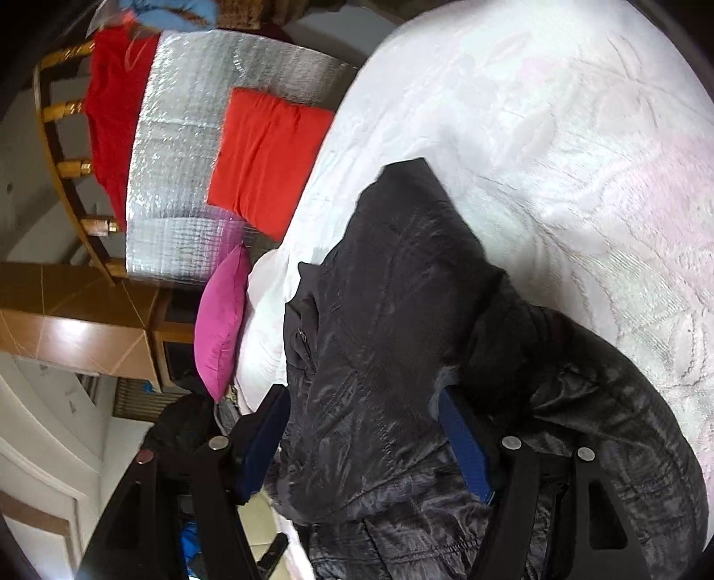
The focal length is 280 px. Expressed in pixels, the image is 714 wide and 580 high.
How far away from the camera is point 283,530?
54.8cm

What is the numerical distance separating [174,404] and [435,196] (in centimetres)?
104.3

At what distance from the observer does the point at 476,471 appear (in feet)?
0.218

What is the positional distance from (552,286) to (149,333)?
3.732 feet

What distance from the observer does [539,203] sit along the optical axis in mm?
124

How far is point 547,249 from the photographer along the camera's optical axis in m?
0.123

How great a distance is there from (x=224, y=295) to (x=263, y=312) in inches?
5.75

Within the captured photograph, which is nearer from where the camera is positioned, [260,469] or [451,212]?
[260,469]

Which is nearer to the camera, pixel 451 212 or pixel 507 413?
pixel 507 413

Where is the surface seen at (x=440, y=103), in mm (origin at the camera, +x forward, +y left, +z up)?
(193, -73, 198)

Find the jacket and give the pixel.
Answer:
(383,335)

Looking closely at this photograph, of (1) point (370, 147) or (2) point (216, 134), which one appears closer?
(1) point (370, 147)

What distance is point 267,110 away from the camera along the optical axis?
1.779 feet

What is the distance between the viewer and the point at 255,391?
73.5cm

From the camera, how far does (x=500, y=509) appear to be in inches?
1.83

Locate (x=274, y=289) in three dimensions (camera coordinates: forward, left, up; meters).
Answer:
(0.600, 0.200, 0.057)

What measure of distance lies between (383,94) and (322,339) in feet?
1.120

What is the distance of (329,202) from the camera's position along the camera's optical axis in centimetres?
39.9
